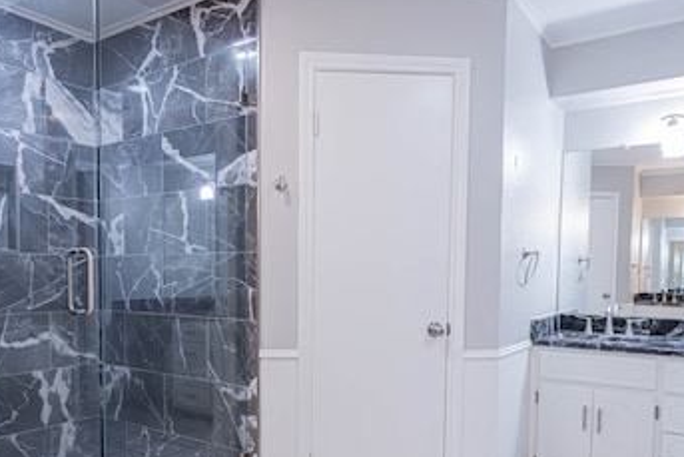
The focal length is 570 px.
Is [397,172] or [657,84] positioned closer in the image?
[397,172]

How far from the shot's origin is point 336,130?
2.71 metres

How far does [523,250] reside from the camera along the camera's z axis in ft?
10.4

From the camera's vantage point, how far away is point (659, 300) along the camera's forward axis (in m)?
3.57

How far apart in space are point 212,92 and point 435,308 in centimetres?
150

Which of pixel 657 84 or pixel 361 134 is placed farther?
pixel 657 84

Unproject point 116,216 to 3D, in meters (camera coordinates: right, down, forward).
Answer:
(-1.29, -0.07, 3.15)

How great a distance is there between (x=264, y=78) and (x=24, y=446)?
2291 millimetres

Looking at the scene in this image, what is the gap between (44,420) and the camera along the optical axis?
2909 mm

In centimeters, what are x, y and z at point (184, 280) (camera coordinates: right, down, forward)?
(-84, 28, 294)

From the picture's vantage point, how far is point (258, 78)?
2.65 m

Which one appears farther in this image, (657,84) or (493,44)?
(657,84)

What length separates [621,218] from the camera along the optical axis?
371 cm

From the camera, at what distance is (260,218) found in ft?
8.54

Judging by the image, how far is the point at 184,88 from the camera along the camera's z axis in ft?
9.76

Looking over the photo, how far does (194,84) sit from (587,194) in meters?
2.42

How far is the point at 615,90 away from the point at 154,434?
10.3ft

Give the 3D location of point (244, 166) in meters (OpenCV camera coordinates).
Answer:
(-0.47, -0.28, 2.69)

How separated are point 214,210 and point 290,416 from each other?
1072mm

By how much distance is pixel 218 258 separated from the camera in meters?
2.80

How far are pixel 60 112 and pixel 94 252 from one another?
32.1 inches
